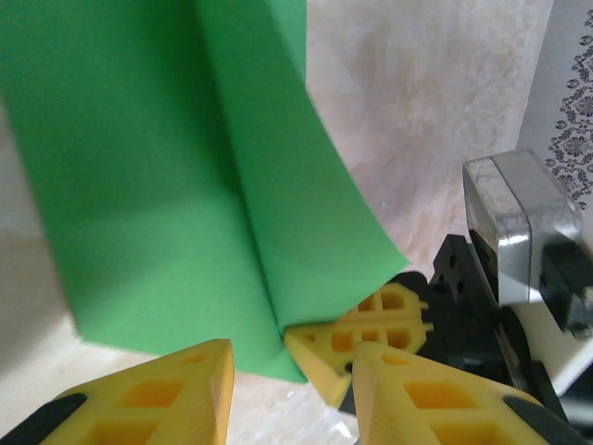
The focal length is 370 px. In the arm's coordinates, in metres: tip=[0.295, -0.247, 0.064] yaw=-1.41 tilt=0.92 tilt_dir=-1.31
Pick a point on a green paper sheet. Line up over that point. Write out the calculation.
Green paper sheet: pixel (195, 227)
Spot straight below the gripper: (178, 295)
Gap right in the picture ≈ 0.009 m
Gap up in the picture ≈ 0.022 m
Picture right, in the arm's axes = (cos(yaw), sin(yaw)) = (cos(-1.41), sin(-1.41)) = (0.160, -0.987)
Picture up, in the arm's axes = (-sin(yaw), cos(yaw)) = (0.987, 0.160)
Move = gap right · picture right + gap up · picture up = 0.009 · (0.160, -0.987) + 0.022 · (0.987, 0.160) = (0.023, -0.005) m
Target = tip + move = (0.295, -0.247) + (0.023, -0.005) = (0.318, -0.252) m
Distance to move = √(0.023² + (-0.005)²) = 0.024 m
Already lined up (within 0.02 m)? 0.024 ≥ 0.02, so no
